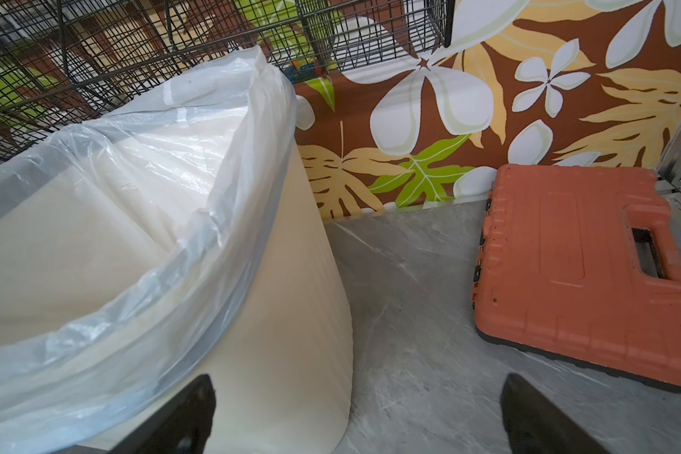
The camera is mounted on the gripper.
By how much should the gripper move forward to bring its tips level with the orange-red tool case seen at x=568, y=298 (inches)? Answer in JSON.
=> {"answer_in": 6.8}
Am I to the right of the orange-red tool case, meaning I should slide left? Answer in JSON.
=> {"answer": false}
